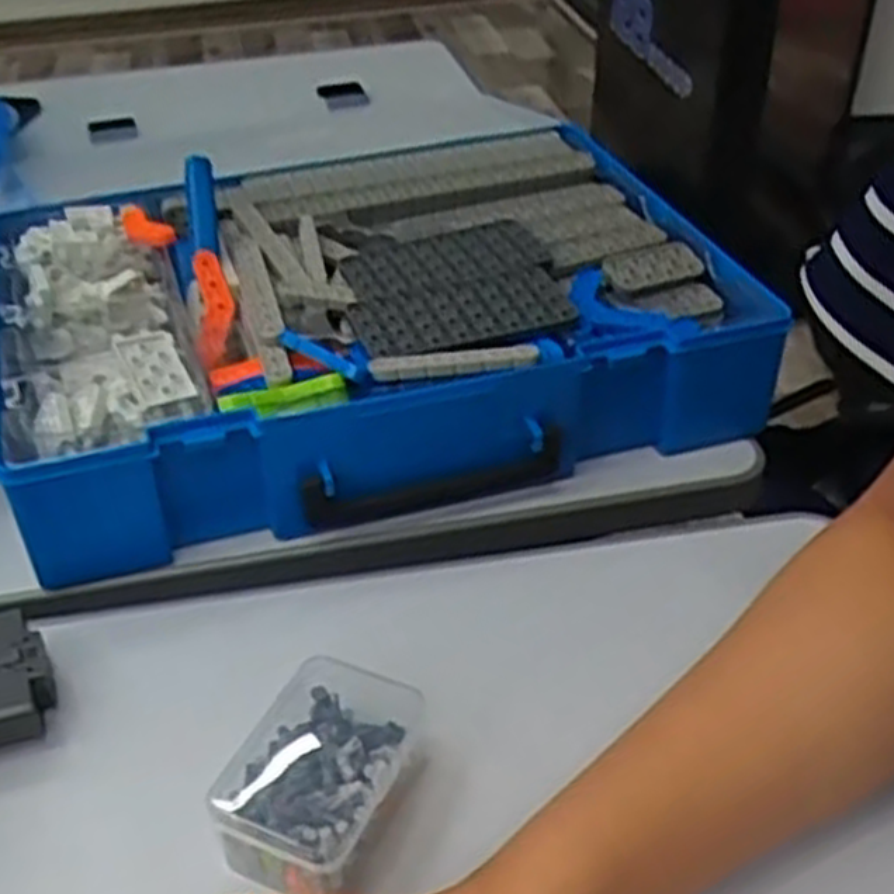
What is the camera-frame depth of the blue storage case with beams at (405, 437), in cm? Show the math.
Edges: (0, 481), (785, 307)
Real span across the line of sight ≈ 42.4 cm
Span in pixels = √((785 - 0)² + (481 - 307)²) = 804 px
Focal length ≈ 1110 px
Distance = focal length · real span / span in pixels = 1110 · 42.4 / 804 = 58.5 cm
